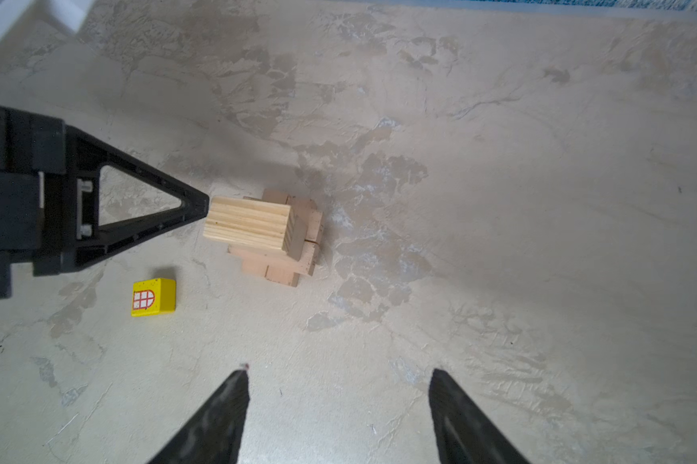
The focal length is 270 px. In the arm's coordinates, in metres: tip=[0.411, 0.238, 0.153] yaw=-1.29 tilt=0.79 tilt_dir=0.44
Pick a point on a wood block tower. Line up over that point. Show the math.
Wood block tower: pixel (267, 232)
Spot straight below the gripper: (363, 354)
Gap right in the picture ≈ -0.055 m
Gap up in the picture ≈ 0.076 m
Picture right, in the arm's axes = (cos(yaw), sin(yaw)) = (cos(-1.29), sin(-1.29)) = (0.277, -0.961)
Picture up, in the arm's axes = (-sin(yaw), cos(yaw)) = (0.961, 0.277)
Move = gap right × picture right + gap up × picture up = -0.055 × (0.277, -0.961) + 0.076 × (0.961, 0.277) = (0.058, 0.074) m
Goal = tip + move = (0.411, 0.238) + (0.058, 0.074) = (0.469, 0.312) m
Distance to move = √(0.058² + 0.074²) = 0.094 m
Already lined up (within 0.02 m)? 0.094 ≥ 0.02, so no
